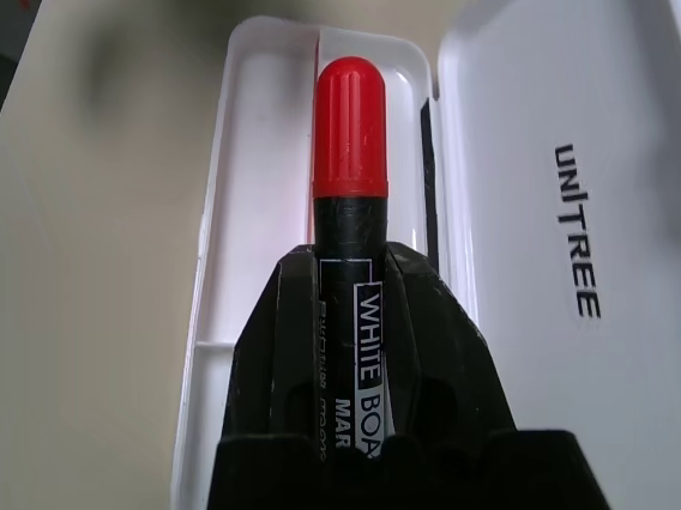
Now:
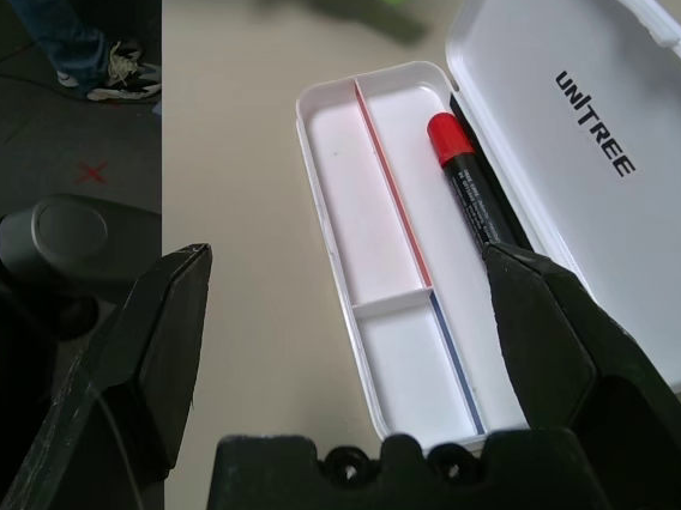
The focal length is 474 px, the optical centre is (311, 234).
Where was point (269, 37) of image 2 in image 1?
out of view
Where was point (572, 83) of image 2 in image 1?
[573, 165]
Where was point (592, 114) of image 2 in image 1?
[580, 219]
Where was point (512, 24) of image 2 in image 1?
[534, 49]
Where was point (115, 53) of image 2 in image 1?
out of view
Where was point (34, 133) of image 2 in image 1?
out of view
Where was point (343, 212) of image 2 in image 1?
[238, 203]
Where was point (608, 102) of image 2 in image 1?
[607, 216]
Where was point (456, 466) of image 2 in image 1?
on the gripper
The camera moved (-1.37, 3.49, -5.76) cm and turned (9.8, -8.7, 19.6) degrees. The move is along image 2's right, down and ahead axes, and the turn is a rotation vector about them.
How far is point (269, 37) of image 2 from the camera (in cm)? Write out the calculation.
Match in image 1: out of view, so can't triangulate
Estimated depth ≈ 31.6 cm
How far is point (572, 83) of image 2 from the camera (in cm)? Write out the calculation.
Match in image 1: (573, 165)
Lens distortion: small
With the camera's turn undone = (573, 165) rotated by (-9.8, 8.7, -19.6) degrees = (637, 140)
Disparity in x = 637 − 572 = 65 px
Pixels from centre = 637 − 311 = 326 px
Depth = (focal length × move right − pixels from centre × move ahead) / disparity = (474 × (-1.37) − 326 × (-5.76)) / 65 = (-649.38 − (-1877.76)) / 65 = 1228.38 / 65 = 18.9 cm
